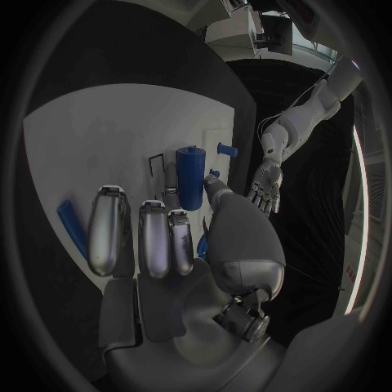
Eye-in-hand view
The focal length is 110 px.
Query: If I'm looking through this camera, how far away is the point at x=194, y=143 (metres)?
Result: About 0.178 metres
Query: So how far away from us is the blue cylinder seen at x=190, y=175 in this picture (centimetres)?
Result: About 13.0 centimetres
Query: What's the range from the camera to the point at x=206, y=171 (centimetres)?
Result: About 22.2 centimetres
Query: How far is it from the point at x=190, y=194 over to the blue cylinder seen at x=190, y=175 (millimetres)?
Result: About 20 millimetres
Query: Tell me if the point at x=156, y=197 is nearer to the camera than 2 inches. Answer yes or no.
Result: No
